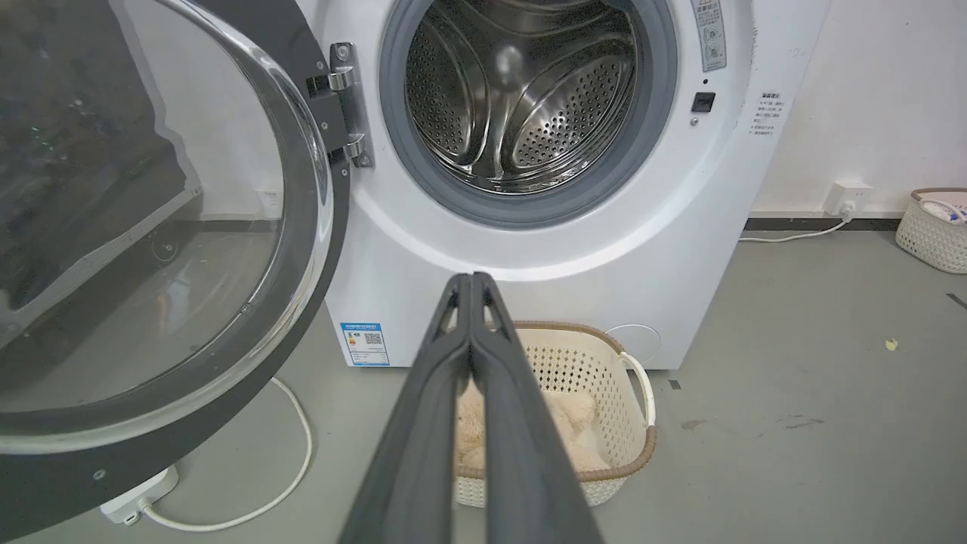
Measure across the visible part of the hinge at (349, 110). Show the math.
Real size ≈ 13.8 cm
Edges: (338, 42), (359, 167)
Size in the image = √((359 − 338)² + (167 − 42)²) = 127 px
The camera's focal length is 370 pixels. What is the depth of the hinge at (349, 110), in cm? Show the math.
Depth = focal length × real size ÷ size in the image = 370 × 13.8 ÷ 127 = 40.2 cm
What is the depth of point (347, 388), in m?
0.676
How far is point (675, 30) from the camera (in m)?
0.377
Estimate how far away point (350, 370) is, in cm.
70.7
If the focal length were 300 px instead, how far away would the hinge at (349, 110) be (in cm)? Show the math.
Depth = focal length × real size ÷ size in the image = 300 × 13.8 ÷ 127 = 32.6 cm
